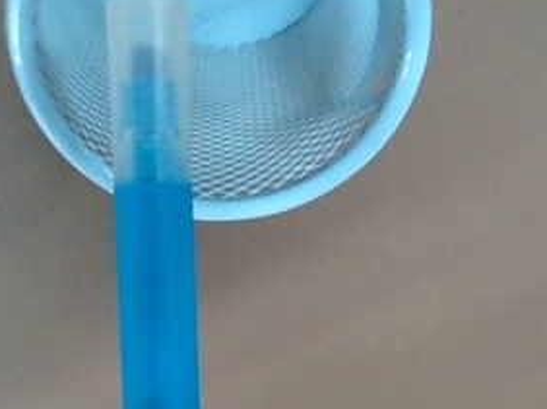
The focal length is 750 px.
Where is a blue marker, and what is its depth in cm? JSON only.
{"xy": [146, 24], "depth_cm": 13.7}
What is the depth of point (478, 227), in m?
0.31
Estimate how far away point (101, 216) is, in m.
0.31
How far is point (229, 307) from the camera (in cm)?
33.8
